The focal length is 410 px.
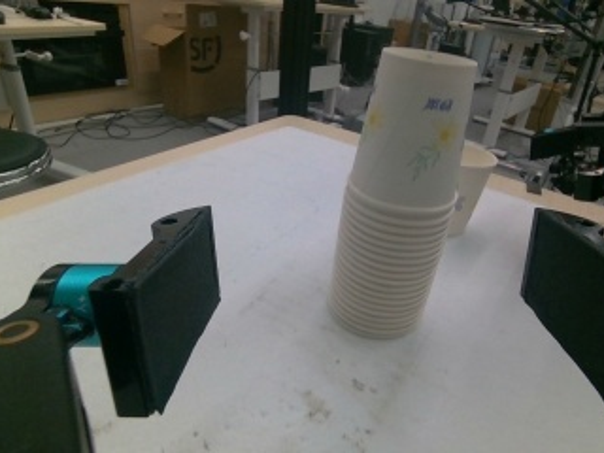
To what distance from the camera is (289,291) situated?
32.1 centimetres

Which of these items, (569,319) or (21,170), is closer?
(569,319)

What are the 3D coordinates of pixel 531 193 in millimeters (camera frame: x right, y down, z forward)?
(331, -48, 565)

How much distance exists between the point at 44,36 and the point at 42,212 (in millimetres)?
1210

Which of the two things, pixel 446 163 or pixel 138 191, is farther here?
pixel 138 191

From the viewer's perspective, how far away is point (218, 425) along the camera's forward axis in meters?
0.223

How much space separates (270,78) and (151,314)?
231.7 centimetres

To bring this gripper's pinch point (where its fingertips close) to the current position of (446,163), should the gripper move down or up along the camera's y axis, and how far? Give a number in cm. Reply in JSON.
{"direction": "up", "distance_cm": 4.3}

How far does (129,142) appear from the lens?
7.246 ft

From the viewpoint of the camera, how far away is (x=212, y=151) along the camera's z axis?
0.551 metres

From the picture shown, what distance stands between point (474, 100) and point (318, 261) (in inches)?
152.73

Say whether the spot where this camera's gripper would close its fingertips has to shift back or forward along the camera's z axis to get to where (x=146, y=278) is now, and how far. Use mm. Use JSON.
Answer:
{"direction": "back", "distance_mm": 42}

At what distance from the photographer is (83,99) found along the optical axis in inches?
97.14

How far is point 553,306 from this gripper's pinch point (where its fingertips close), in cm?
4.7

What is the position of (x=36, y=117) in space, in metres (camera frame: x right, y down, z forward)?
(-1.428, -0.588, 2.322)

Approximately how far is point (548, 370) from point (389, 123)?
201 millimetres

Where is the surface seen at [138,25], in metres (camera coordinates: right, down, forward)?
(-0.970, -1.203, 2.520)

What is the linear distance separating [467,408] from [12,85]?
1.965 metres

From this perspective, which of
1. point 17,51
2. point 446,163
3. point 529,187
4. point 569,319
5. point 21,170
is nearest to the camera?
point 569,319

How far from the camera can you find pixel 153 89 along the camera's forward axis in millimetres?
2747

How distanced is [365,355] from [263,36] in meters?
2.233

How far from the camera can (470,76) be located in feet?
0.695

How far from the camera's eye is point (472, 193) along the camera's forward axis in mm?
382

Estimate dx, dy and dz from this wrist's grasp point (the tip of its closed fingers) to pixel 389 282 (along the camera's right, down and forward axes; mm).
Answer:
(38, 28, 146)

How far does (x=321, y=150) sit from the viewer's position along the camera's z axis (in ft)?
1.951

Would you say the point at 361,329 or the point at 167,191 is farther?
the point at 167,191

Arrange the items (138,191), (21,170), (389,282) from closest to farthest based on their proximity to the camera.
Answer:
(389,282), (138,191), (21,170)
